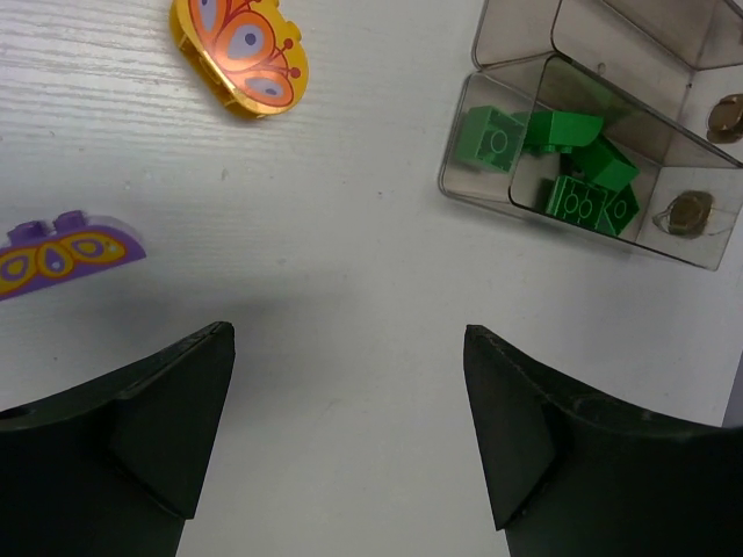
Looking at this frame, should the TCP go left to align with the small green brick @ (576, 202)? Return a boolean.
false
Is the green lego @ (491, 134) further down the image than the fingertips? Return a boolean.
false
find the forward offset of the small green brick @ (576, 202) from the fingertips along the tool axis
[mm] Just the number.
162
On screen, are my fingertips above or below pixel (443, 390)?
above
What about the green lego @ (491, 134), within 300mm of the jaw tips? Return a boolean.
true
